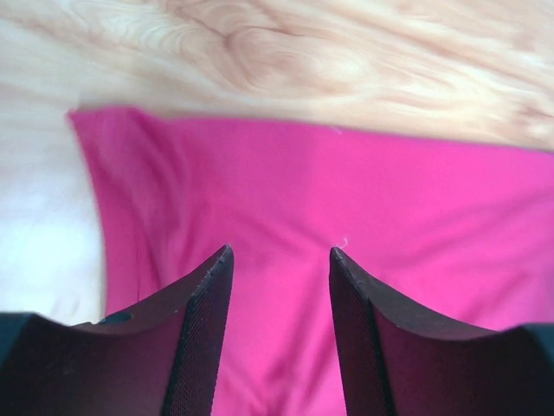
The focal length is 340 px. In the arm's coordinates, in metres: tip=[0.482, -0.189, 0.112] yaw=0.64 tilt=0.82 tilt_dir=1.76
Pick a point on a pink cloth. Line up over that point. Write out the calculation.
Pink cloth: pixel (448, 221)
Going straight down, the gripper lands at: (226, 223)
Gap right in the image ≈ 0.216 m
Gap up in the image ≈ -0.013 m
Image right, in the arm's axes = (cos(yaw), sin(yaw)) = (cos(0.64), sin(0.64)) = (0.802, 0.597)
Image up, in the arm's axes = (-sin(yaw), cos(yaw)) = (-0.597, 0.802)
Move = gap right × image right + gap up × image up = 0.216 × (0.802, 0.597) + (-0.013) × (-0.597, 0.802) = (0.181, 0.119) m
New position = tip + move = (0.482, -0.189) + (0.181, 0.119) = (0.663, -0.070) m
Length of the move = √(0.181² + 0.119²) = 0.217 m
Lined up to begin with (within 0.02 m)? 0.217 ≥ 0.02, so no
